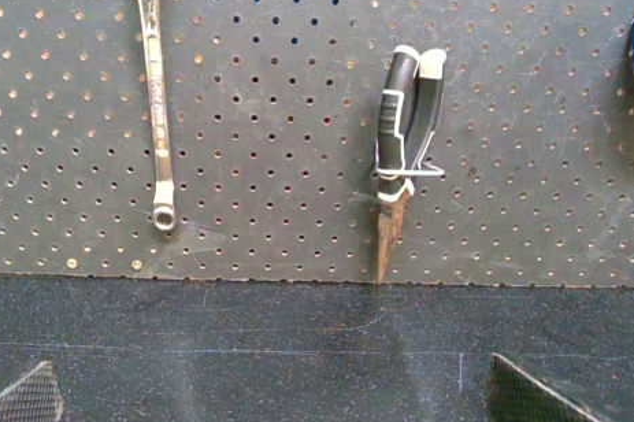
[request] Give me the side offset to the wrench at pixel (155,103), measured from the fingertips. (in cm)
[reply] left by 8.6
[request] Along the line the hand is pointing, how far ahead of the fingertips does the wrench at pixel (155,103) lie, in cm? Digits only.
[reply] 22.7
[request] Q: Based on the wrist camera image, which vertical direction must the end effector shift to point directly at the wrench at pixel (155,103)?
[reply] up
